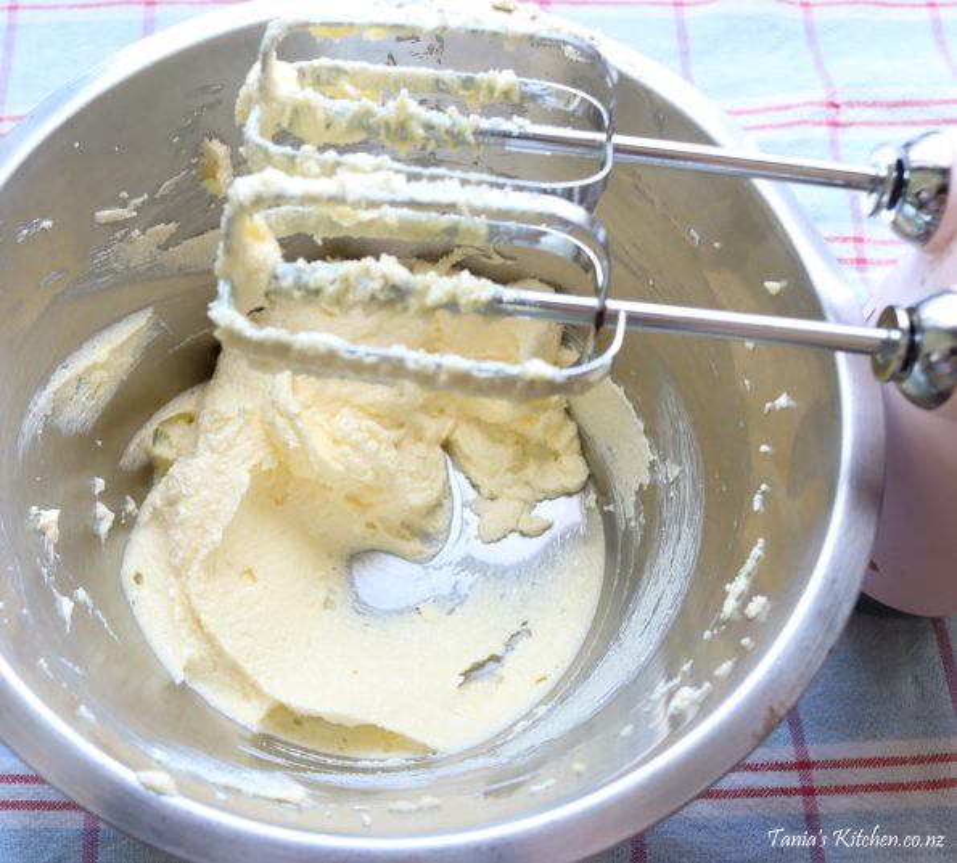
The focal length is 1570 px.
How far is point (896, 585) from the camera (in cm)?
42.9
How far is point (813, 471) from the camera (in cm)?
39.2
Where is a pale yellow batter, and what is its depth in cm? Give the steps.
Pixel: (341, 502)
Edge pixels: (129, 540), (602, 550)
Size in pixels = sqrt((602 - 129)^2 + (550 - 540)^2) = 473 px
Actual size: about 13.8 cm
Depth = focal length * actual size / size in pixels = 1570 * 13.8 / 473 = 45.8 cm
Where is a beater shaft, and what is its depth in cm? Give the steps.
Pixel: (702, 323)
Edge pixels: (496, 301), (901, 343)
Size in pixels = sqrt((901 - 496)^2 + (343 - 301)^2) = 407 px
Actual size: about 9.6 cm
Depth = focal length * actual size / size in pixels = 1570 * 9.6 / 407 = 37.0 cm
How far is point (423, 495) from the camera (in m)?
0.47
